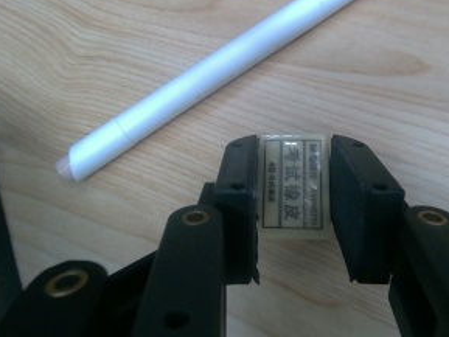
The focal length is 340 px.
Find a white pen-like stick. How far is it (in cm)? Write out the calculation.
Location: (126, 129)
Opposite edges: (208, 57), (225, 83)
Size in pixels = √((225 − 208)² + (83 − 57)²) = 31 px
True size ≈ 1.2 cm
Depth = focal length × true size / size in pixels = 340 × 1.2 / 31 = 13.2 cm
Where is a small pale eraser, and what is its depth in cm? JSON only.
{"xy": [294, 154], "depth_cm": 9.2}
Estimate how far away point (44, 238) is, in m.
0.127
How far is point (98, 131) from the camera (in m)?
0.126
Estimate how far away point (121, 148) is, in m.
0.128
